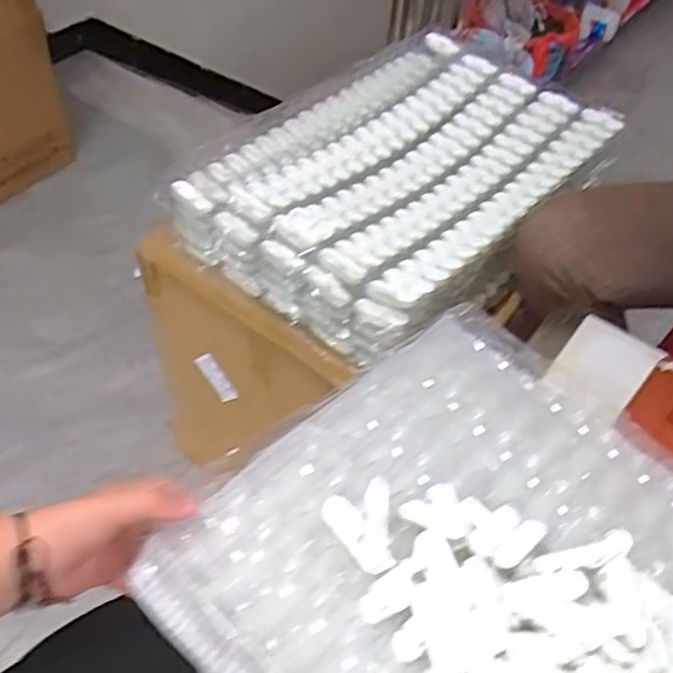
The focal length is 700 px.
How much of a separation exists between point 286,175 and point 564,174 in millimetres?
398

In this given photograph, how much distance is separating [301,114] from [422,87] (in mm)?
222

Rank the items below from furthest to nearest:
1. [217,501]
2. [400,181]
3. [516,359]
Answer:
1. [400,181]
2. [516,359]
3. [217,501]

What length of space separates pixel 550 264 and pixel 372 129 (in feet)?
1.316

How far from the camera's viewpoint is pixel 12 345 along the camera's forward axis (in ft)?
4.972

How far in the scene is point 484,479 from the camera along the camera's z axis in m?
0.589

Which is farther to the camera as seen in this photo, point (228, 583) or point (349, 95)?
point (349, 95)

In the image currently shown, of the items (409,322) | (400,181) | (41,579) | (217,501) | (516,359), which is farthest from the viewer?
(400,181)

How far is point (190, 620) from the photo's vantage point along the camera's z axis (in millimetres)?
451

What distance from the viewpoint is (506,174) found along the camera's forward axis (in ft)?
3.398

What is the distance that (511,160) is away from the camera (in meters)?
1.053

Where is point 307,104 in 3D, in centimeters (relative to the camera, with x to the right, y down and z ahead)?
(-4.6, -36.3, 109.6)

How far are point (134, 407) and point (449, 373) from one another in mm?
906

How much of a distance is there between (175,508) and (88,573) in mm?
103

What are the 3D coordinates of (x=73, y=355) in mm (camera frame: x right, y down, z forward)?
(-565, 42, 1508)

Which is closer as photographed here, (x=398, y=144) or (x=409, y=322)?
(x=409, y=322)

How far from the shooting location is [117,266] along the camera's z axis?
1.674m

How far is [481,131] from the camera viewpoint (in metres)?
1.098

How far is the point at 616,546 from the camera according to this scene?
0.564 meters

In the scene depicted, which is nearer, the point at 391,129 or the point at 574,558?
the point at 574,558

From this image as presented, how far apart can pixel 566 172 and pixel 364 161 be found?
290mm

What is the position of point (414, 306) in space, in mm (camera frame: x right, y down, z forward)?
(88, -34, 795)

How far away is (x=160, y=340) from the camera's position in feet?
4.803
